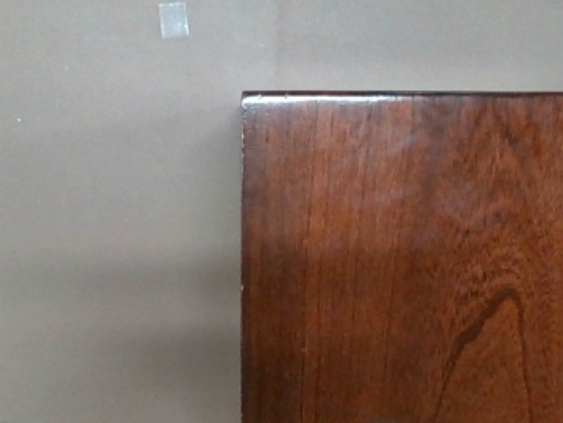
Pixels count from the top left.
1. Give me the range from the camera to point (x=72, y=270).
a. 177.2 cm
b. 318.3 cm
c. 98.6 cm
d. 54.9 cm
d. 54.9 cm
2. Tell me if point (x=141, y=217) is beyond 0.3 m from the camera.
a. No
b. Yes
b. Yes
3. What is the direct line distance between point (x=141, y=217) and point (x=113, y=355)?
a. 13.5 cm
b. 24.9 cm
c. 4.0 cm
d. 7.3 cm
a. 13.5 cm
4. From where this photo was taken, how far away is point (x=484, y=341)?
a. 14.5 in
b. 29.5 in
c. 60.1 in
a. 14.5 in
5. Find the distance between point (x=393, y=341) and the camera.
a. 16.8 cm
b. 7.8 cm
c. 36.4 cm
c. 36.4 cm
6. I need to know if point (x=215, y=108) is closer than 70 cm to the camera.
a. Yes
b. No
a. Yes
